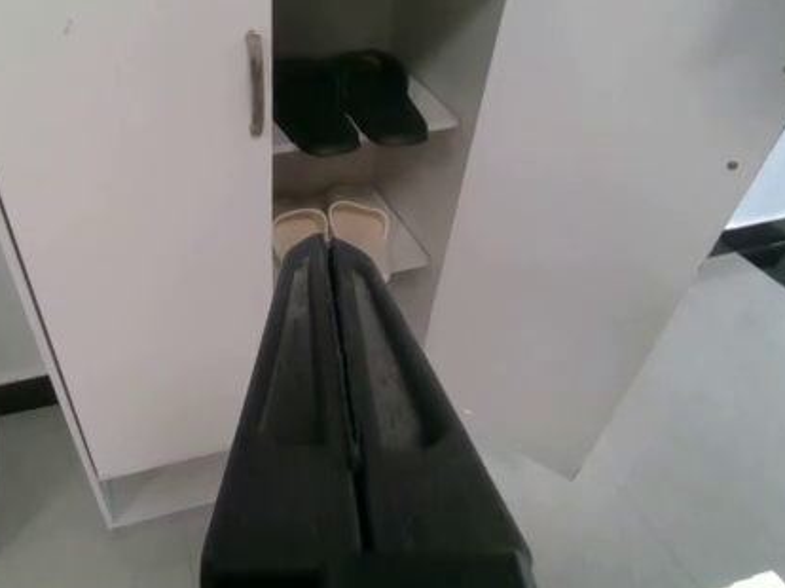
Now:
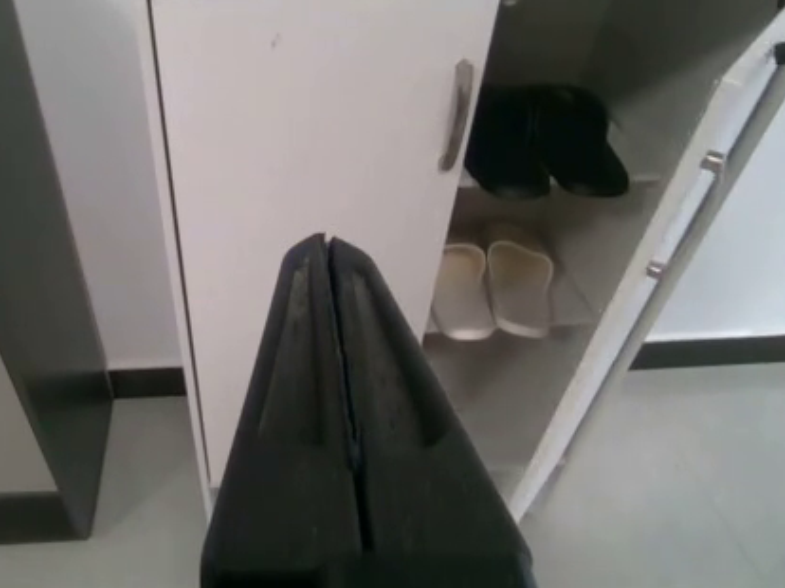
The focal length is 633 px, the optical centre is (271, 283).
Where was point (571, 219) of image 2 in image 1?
[396, 172]
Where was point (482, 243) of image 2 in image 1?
[323, 206]
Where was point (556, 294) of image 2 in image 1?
[394, 243]
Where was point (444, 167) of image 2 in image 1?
[255, 134]
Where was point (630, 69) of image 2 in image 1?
[421, 30]
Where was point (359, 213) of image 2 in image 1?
[186, 187]
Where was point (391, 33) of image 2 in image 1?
[178, 11]
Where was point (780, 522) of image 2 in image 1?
[615, 415]
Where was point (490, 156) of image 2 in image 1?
[303, 121]
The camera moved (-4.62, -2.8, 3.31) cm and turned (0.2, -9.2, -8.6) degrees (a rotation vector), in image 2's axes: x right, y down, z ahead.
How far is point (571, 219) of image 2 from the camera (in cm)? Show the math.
Same point in image 1: (396, 172)
Lens distortion: small
With the camera's turn undone = (396, 172) rotated by (-0.2, 9.2, 8.6) degrees = (522, 198)
Parallax in x = 522 - 571 = -49 px
Pixels from centre = 522 - 271 = 251 px
Depth = (focal length × move right - pixels from centre × move ahead) / parallax = (633 × (-4.62) - 251 × 3.31) / (-49) = (-2924.46 - 830.81) / (-49) = -3755.27 / (-49) = 76.6 cm
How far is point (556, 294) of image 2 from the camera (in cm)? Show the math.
Same point in image 1: (394, 243)
Lens distortion: small
With the camera's turn undone = (394, 243) rotated by (-0.2, 9.2, 8.6) degrees = (508, 271)
Parallax in x = 508 - 556 = -48 px
Pixels from centre = 508 - 271 = 237 px
Depth = (focal length × move right - pixels from centre × move ahead) / parallax = (633 × (-4.62) - 237 × 3.31) / (-48) = (-2924.46 - 784.47) / (-48) = -3708.93 / (-48) = 77.3 cm
